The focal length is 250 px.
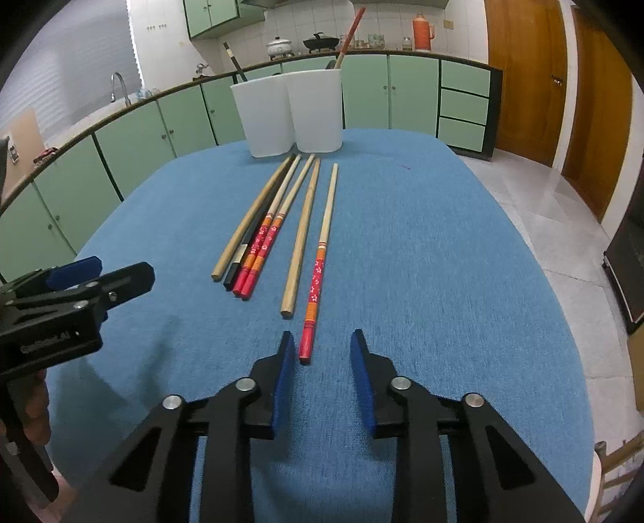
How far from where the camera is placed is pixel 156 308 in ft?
0.51

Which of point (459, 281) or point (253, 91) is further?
point (253, 91)

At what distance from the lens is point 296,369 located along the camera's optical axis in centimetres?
12.0

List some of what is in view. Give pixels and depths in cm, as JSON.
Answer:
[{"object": "blue tablecloth", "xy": [422, 261], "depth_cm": 16.0}]

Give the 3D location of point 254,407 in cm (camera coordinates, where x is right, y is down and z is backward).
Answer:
(-2.2, 4.3, -7.0)

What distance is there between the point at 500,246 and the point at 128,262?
35.4 centimetres

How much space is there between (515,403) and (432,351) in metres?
0.06

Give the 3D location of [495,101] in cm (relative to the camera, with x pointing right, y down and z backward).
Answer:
(121.9, -121.5, -108.6)

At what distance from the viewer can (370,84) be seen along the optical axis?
54.12 inches

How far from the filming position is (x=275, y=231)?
0.641ft

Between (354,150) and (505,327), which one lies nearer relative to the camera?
(505,327)

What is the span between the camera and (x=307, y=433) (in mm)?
97

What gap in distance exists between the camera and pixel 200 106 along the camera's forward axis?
4.471 ft

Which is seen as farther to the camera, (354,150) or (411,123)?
(411,123)

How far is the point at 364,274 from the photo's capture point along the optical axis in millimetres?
158

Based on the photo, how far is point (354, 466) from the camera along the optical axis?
8.3 cm

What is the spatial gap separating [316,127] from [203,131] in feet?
5.69

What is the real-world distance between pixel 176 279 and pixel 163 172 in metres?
0.37
